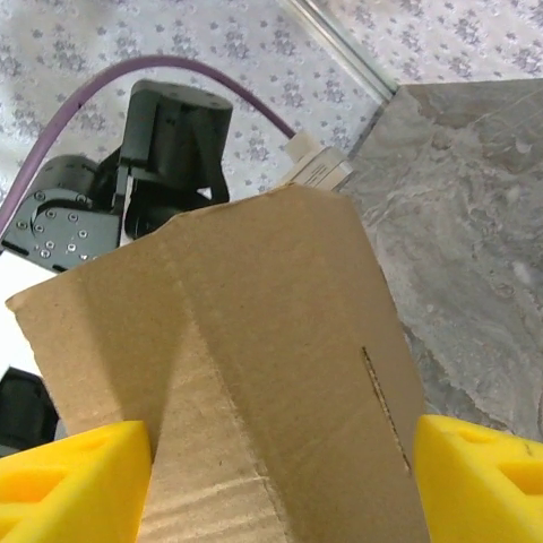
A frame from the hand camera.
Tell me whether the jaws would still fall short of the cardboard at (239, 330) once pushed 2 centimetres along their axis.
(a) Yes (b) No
b
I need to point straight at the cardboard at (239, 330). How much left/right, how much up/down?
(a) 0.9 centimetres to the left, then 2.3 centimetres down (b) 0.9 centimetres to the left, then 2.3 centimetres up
b
